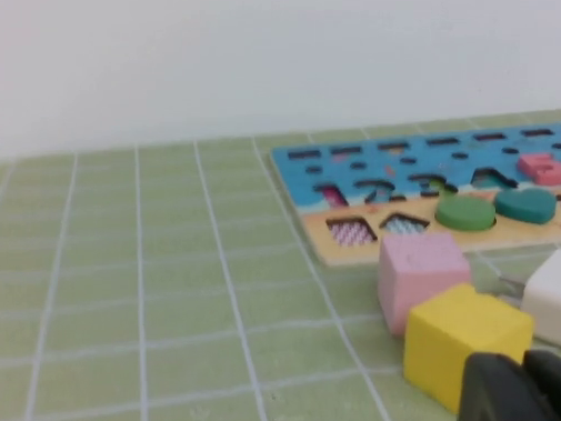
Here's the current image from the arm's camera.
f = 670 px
The table at column 121, row 324 from the yellow cube at column 459, row 336, distance? Reply in plain English.
They're about 17.0 cm apart.
what depth is the table at column 121, row 324 at
Reply in plain English.
The depth is 34.6 cm.
depth of the yellow cube at column 459, row 336
Reply in plain English.
Roughly 27.3 cm.
Guess how far the surface at column 272, row 324 is from the lens. Reply in plain English.
34.3 cm from the camera.
How far is the surface at column 252, row 389 to the surface at column 538, row 249? Reply in plain English.
It comes to 20.9 cm.
Depth to the surface at column 247, row 330, please. Reply in plain English.
The surface at column 247, row 330 sits about 33.9 cm away.
For this photo, is the surface at column 493, row 349 or the surface at column 308, row 229 closer to the camera? Reply in plain English.
That would be the surface at column 493, row 349.
camera to the surface at column 222, row 141 distance pls
Reply in plain English.
59.0 cm.
